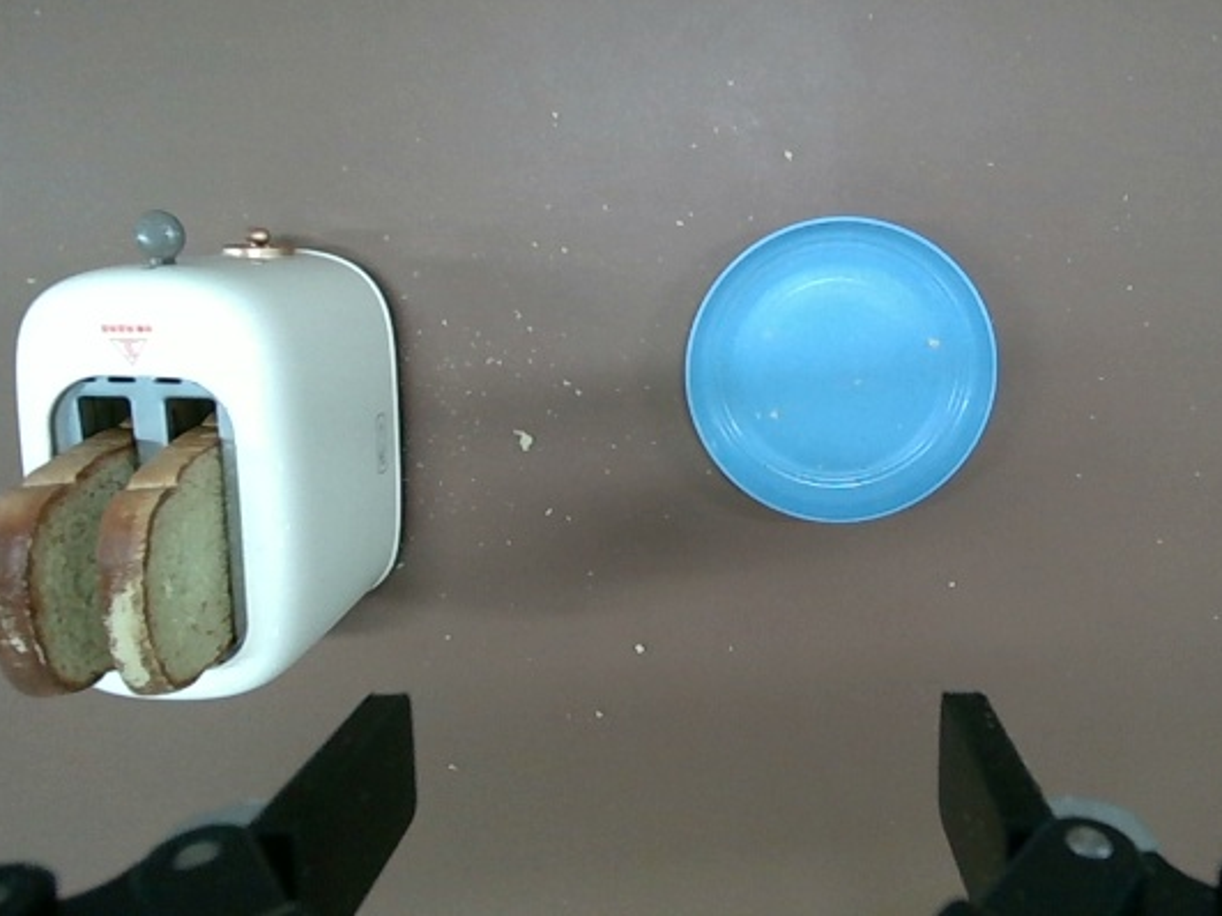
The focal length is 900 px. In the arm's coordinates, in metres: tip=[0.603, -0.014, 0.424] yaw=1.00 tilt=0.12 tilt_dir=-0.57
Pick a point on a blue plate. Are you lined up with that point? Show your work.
Blue plate: pixel (838, 373)
Going straight down, the gripper lands at: (720, 338)
Error right in the picture ≈ 0.077 m
Error up in the picture ≈ -0.026 m
Picture right, in the arm's axes = (cos(yaw), sin(yaw)) = (cos(1.00), sin(1.00)) = (0.540, 0.841)
Picture up, in the arm's axes = (-sin(yaw), cos(yaw)) = (-0.841, 0.540)
Move = error right * picture right + error up * picture up = 0.077 * (0.540, 0.841) + (-0.026) * (-0.841, 0.540) = (0.063, 0.051) m
Target = tip + move = (0.603, -0.014) + (0.063, 0.051) = (0.666, 0.037) m
Length of the move = sqrt(0.063^2 + 0.051^2) = 0.081 m
Lined up (within 0.02 m)? 0.081 >= 0.02, so no
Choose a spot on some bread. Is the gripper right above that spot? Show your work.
Bread: pixel (51, 650)
Going straight down, the gripper lands at: (720, 338)
Error right in the picture ≈ -0.287 m
Error up in the picture ≈ -0.097 m
Picture right, in the arm's axes = (cos(yaw), sin(yaw)) = (cos(1.00), sin(1.00)) = (0.540, 0.841)
Picture up, in the arm's axes = (-sin(yaw), cos(yaw)) = (-0.841, 0.540)
Move = error right * picture right + error up * picture up = -0.287 * (0.540, 0.841) + (-0.097) * (-0.841, 0.540) = (-0.073, -0.294) m
Target = tip + move = (0.603, -0.014) + (-0.073, -0.294) = (0.530, -0.308) m
Length of the move = sqrt((-0.073)^2 + (-0.294)^2) = 0.303 m
Lined up (within 0.02 m)? 0.303 >= 0.02, so no
